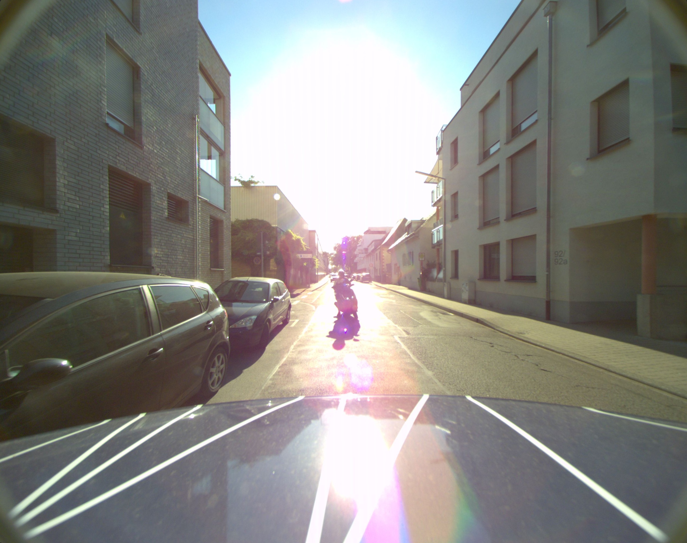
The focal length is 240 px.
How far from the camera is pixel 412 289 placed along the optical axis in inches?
871

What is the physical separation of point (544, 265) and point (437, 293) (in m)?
9.05

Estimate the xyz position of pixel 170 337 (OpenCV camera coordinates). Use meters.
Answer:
(-1.78, 0.64, 2.46)

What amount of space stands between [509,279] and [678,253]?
159 inches

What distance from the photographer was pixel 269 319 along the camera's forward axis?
5.55 metres

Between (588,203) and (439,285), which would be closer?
(588,203)

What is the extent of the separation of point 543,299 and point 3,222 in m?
12.2

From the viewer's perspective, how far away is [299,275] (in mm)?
28561

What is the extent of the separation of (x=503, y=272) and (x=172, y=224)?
11.8 metres

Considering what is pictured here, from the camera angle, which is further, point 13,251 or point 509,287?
point 509,287

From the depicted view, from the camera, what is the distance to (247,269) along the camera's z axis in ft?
68.2

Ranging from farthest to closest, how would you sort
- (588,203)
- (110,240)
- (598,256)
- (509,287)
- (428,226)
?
(428,226)
(509,287)
(598,256)
(588,203)
(110,240)

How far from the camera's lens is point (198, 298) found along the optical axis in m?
3.25

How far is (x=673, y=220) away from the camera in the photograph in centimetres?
498

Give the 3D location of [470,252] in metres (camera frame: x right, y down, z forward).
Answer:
(6.08, -1.08, 11.69)

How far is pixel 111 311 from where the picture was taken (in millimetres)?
2016

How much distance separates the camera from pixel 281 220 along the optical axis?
22070mm

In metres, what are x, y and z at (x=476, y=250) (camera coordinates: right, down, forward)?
(6.11, -1.09, 11.21)

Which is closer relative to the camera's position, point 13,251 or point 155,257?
point 13,251

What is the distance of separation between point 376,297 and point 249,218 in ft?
41.6

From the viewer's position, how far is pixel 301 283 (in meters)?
28.4

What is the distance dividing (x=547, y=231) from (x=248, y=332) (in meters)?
8.82

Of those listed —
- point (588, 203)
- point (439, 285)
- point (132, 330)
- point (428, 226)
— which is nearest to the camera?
point (132, 330)
